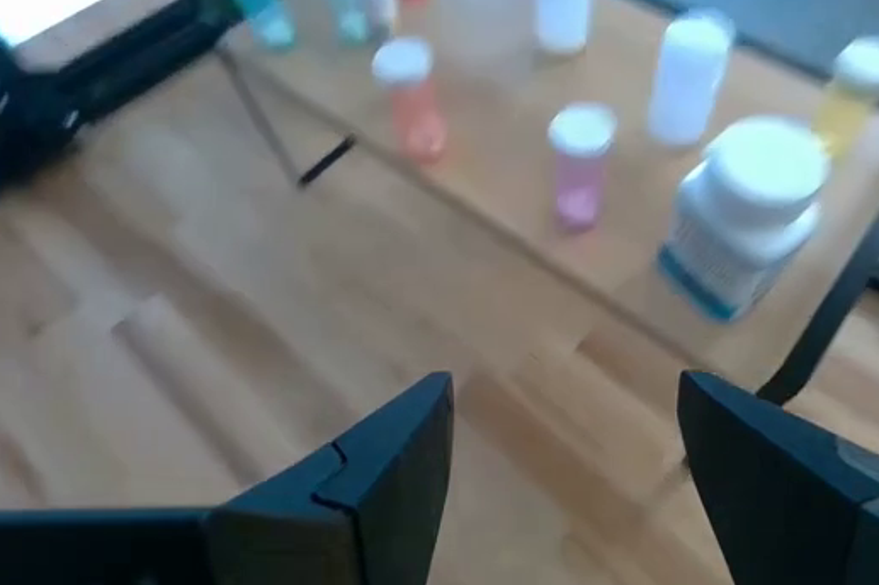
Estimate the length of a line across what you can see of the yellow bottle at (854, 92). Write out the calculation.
Real size ≈ 2.5 cm
Edge pixels: (833, 78), (875, 107)
Size in pixels = √((875 − 833)² + (107 − 78)²) = 51 px
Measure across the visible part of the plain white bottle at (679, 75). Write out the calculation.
Real size ≈ 3.1 cm
Edge pixels: (656, 69), (717, 85)
Size in pixels = √((717 − 656)² + (85 − 69)²) = 63 px
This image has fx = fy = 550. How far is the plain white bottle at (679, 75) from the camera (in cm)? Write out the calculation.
Depth = focal length × real size / size in pixels = 550 × 3.1 / 63 = 27.1 cm
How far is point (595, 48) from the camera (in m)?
0.350
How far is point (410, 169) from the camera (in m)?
0.307
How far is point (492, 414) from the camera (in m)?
0.392
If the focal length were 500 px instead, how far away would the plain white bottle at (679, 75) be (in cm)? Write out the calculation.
Depth = focal length × real size / size in pixels = 500 × 3.1 / 63 = 24.6 cm
